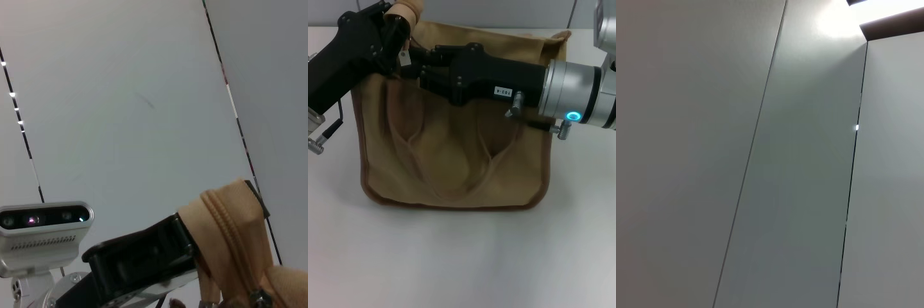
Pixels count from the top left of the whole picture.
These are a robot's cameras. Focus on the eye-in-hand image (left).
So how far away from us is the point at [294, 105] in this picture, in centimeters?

Approx. 69.3 cm.

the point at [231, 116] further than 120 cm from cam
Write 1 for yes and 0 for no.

0

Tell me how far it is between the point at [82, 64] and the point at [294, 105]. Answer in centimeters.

Approx. 40.8 cm.

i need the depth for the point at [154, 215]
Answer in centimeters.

Approx. 77.3 cm.

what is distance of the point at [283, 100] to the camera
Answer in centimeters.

Approx. 71.6 cm.

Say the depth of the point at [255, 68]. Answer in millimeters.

Approx. 762 mm.

